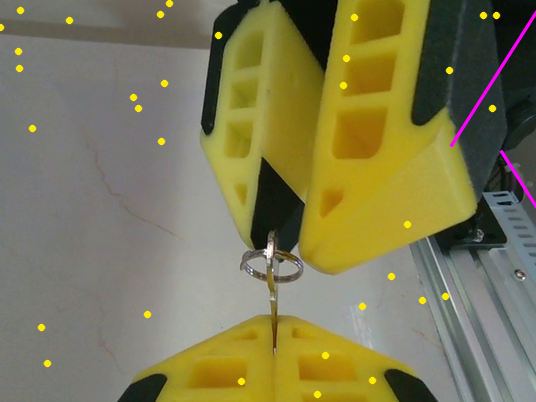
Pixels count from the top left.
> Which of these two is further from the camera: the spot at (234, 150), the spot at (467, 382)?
the spot at (467, 382)
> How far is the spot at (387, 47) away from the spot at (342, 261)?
around 4.4cm
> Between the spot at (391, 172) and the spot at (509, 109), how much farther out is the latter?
around 22.0cm
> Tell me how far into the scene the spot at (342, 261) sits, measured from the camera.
around 7.5cm
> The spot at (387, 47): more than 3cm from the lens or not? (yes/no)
yes
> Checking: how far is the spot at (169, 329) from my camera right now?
around 26.5cm
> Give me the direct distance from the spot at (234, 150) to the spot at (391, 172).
around 4.6cm
